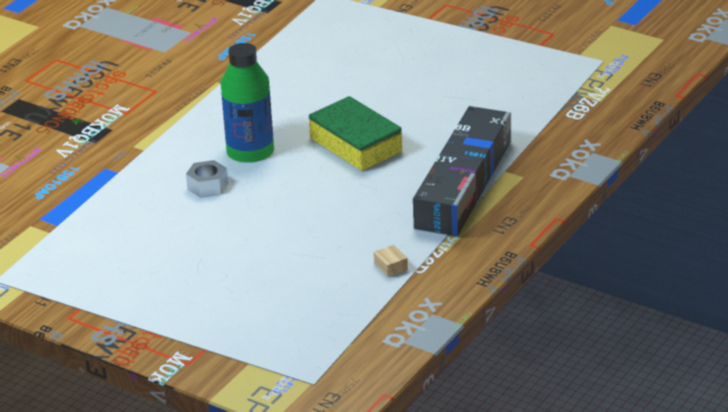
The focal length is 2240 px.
(1) In the actual world, the nut @ (x=207, y=178) is how far from the sponge @ (x=355, y=133)? Reply in plain English.
Solution: Just about 0.17 m.
(2) Looking at this photo, would you say the surface at (x=527, y=402) is nearer to the camera than the box @ (x=462, y=171)?
Solution: no
(3) what is distance of the surface at (x=561, y=302) to the camera
Reply in plain English.
Solution: Its depth is about 3.35 m.
(4) How far is the surface at (x=339, y=143) from me, looking through this camera? Reply in plain English.
Solution: It's roughly 2.42 m from the lens.
